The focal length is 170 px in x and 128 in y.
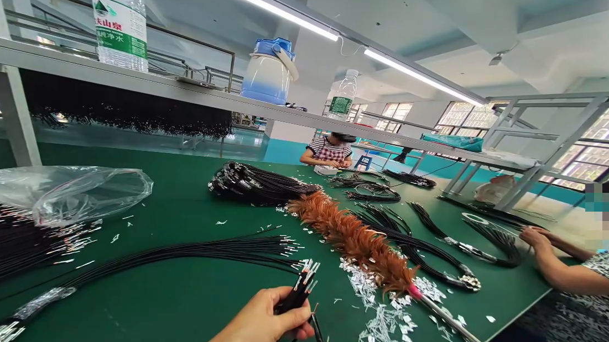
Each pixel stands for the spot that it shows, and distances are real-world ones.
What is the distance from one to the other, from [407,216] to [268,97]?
88.3 centimetres

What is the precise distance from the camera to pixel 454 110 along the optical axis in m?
6.287

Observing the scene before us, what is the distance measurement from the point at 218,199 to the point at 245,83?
1.713 feet

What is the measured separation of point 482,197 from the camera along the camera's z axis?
146.0cm

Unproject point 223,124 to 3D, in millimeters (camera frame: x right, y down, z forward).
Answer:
(-815, -629, 1767)

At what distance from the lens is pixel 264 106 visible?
0.391 meters

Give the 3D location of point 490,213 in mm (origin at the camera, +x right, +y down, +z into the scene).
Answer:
(1260, 387, 1136)

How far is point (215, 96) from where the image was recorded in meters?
0.346

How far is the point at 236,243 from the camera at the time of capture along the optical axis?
17.95 inches

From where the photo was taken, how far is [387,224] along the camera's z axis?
703mm

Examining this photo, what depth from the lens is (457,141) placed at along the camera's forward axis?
0.884 m

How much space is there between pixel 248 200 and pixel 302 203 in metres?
0.210

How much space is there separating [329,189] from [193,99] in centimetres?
81.6

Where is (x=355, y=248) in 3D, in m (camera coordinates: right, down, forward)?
(0.140, 0.281, 0.482)

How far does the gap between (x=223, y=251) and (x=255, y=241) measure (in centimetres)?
7.5

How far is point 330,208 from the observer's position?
600 millimetres

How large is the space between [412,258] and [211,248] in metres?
0.574

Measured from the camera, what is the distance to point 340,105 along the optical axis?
0.477m
